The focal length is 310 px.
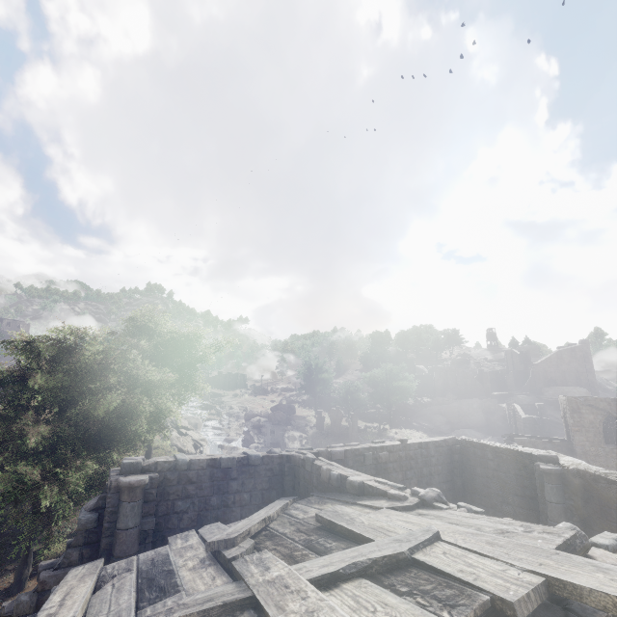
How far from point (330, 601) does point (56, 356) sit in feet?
47.2

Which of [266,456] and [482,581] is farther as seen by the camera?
[266,456]

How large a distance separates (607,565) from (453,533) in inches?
76.6

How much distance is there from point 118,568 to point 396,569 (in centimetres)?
623

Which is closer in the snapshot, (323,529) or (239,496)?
(323,529)

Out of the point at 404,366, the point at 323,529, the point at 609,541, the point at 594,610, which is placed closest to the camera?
the point at 594,610

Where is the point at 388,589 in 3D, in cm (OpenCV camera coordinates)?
(102, 357, 392)

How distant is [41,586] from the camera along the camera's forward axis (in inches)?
311

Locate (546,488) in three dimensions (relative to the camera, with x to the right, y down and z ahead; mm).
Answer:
(9418, 7126, 12227)

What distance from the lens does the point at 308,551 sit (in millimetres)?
5566

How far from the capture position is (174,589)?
5.16 metres

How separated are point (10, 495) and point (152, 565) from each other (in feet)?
22.2

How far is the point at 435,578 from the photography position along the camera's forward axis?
3.95m

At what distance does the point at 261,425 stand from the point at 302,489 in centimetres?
5098

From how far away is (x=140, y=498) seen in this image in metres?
8.95

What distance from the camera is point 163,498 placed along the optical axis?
31.6ft

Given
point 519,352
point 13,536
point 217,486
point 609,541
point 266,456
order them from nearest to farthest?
point 609,541 → point 217,486 → point 266,456 → point 13,536 → point 519,352

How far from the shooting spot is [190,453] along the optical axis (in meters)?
38.7

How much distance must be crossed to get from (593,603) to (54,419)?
15.7 meters

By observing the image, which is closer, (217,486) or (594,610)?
(594,610)

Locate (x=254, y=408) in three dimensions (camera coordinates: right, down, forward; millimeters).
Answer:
(-13279, 24763, 76562)

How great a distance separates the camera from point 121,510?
868 centimetres

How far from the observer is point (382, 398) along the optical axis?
209 feet
